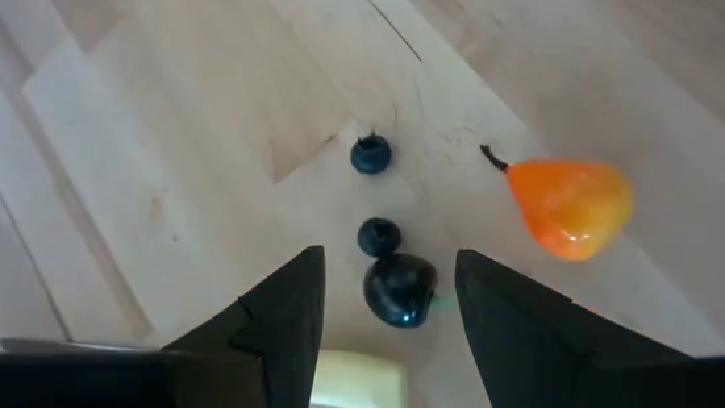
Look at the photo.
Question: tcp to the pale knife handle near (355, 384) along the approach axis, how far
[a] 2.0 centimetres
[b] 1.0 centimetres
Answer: a

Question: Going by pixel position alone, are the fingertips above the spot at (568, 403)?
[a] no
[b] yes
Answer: b

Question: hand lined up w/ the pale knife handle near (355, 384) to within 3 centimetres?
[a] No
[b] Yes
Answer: a

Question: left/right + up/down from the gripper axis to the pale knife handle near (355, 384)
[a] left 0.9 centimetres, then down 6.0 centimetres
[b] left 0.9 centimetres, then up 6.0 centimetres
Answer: a

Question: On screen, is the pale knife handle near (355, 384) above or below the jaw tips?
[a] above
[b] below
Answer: b

